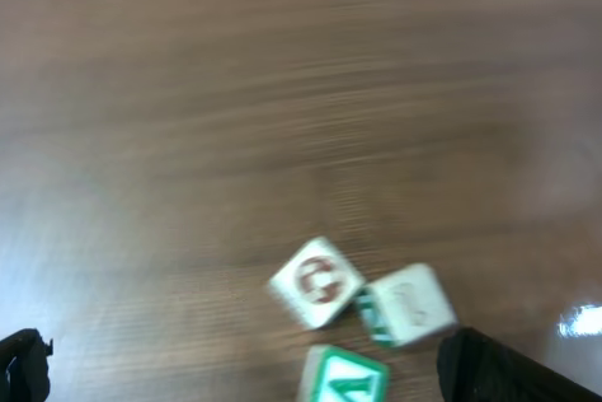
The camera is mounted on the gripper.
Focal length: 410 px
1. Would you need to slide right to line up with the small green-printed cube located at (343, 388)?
Yes.
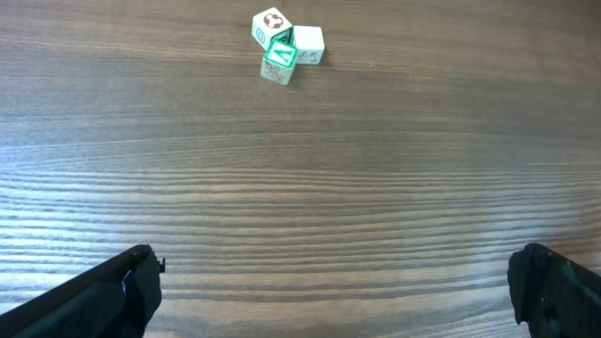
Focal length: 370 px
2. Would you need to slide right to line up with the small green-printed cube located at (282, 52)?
No.
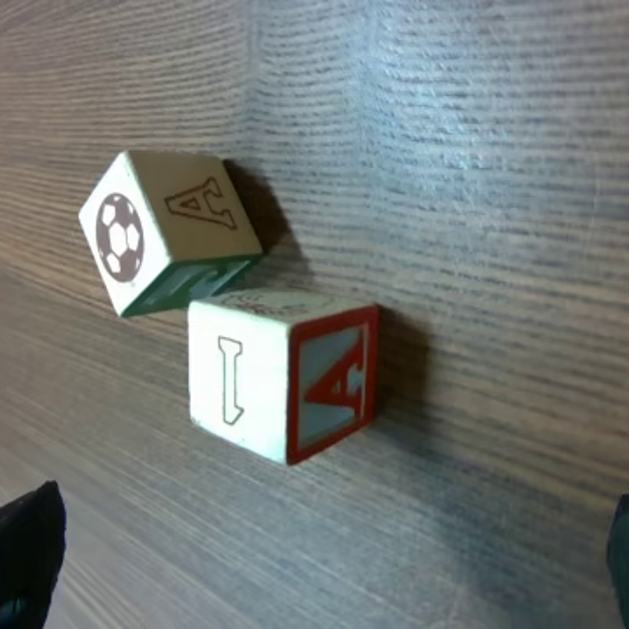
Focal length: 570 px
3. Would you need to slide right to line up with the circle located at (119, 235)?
No.
